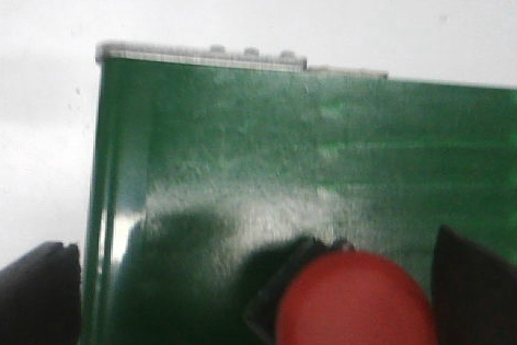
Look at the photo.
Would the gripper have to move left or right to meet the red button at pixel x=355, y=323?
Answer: Pretty sure it's right.
